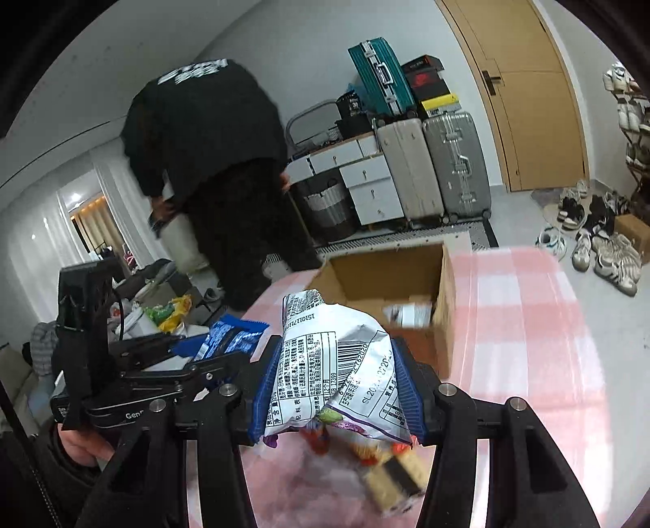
- distance from camera to the spot at pixel <329, 153>?
- 1.908 meters
- What depth does the camera see the box located at <445, 292> at? It may not be in the frame, in which case answer 'N/A'.
- 0.285 meters
